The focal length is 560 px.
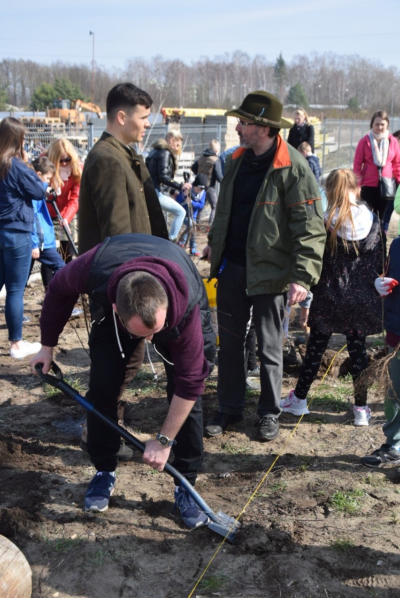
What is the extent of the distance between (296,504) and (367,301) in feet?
4.53

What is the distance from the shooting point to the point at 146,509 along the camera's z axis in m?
3.05

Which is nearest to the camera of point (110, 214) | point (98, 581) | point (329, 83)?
point (98, 581)

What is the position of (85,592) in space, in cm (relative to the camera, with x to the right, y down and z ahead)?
(-51, 130, 249)

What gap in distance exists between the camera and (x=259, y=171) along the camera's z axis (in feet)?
11.5

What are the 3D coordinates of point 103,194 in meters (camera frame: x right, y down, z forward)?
(-0.55, -0.60, 3.22)

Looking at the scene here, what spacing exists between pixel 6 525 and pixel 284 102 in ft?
247

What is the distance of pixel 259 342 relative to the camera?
3.65m

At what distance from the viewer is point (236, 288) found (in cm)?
368

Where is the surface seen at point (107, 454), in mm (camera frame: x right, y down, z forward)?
(-494, 831, 3000)

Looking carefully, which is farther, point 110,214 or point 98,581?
point 110,214

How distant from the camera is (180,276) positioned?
7.52 feet

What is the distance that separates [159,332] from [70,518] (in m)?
1.31

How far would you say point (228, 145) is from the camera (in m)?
15.6

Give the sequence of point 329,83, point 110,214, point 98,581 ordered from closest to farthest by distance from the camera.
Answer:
point 98,581 → point 110,214 → point 329,83

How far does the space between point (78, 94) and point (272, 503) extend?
212 ft

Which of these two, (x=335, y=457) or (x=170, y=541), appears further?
(x=335, y=457)

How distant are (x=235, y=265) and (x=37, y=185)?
85.3 inches

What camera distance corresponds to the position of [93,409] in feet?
9.26

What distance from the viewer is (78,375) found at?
4844 millimetres

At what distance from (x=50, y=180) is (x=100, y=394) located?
3.86 meters

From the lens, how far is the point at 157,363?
514 centimetres

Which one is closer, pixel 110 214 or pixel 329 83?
pixel 110 214
